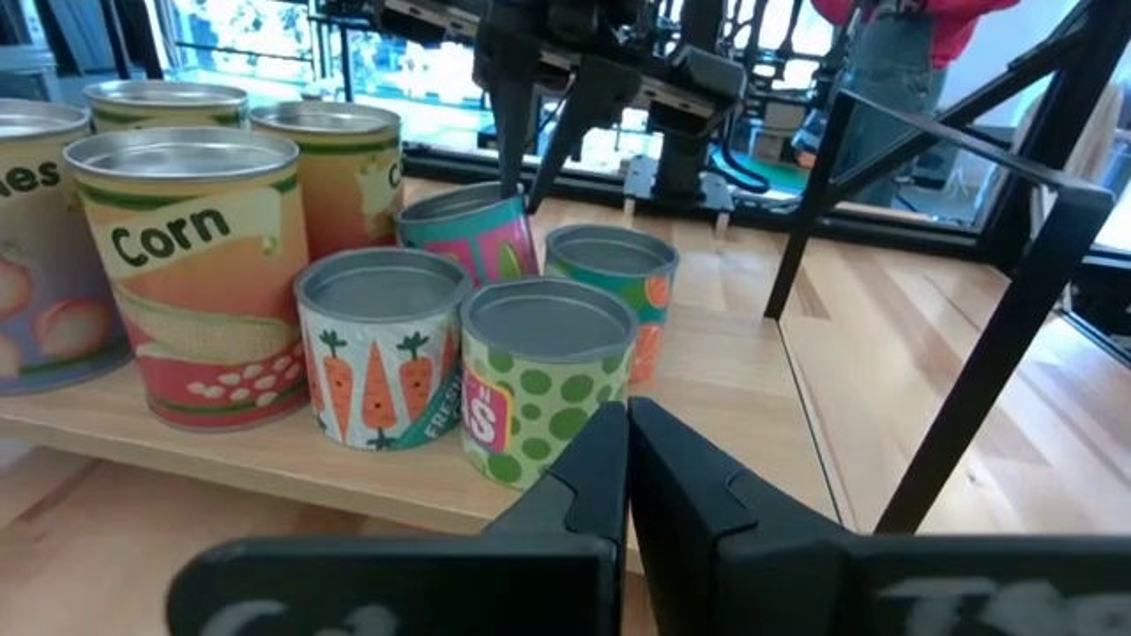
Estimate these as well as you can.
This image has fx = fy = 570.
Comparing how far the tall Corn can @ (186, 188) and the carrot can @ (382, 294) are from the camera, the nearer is the tall Corn can.
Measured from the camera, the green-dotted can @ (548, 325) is 22.5 centimeters away.
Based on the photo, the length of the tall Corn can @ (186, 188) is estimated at 11.6 centimeters.
